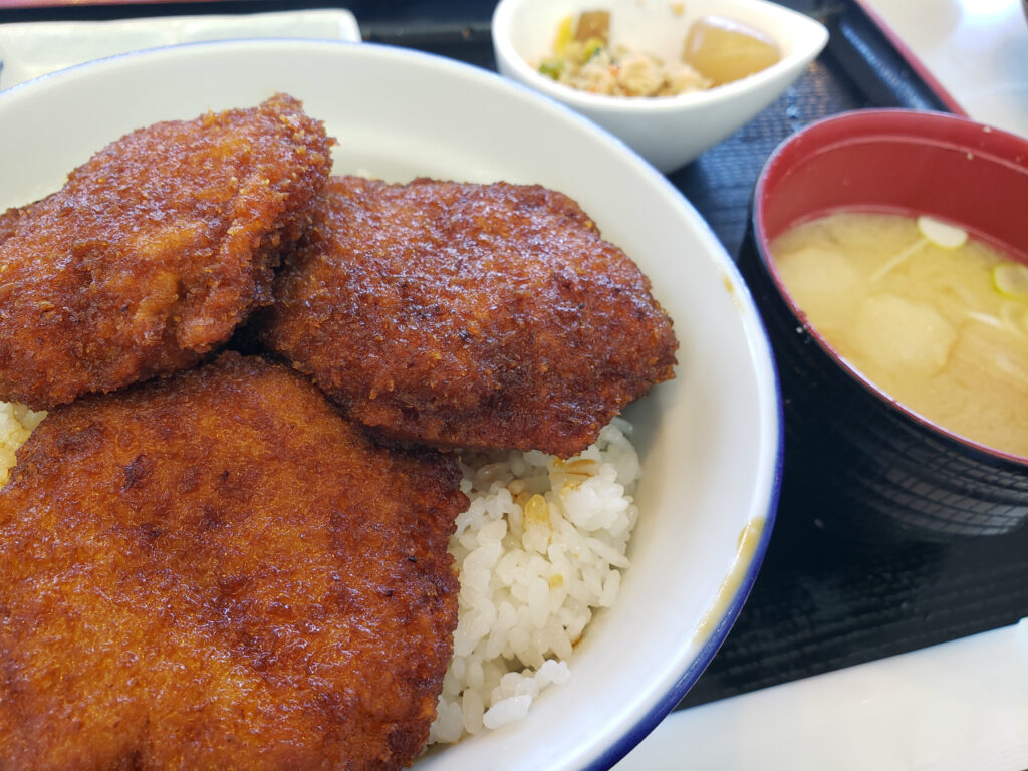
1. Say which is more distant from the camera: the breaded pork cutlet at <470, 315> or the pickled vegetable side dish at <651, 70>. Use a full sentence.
Comparing how far the breaded pork cutlet at <470, 315> and the pickled vegetable side dish at <651, 70> are from the camera, the farther is the pickled vegetable side dish.
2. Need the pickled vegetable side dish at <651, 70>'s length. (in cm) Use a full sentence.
Physically, the pickled vegetable side dish at <651, 70> is about 7.9 centimetres in length.
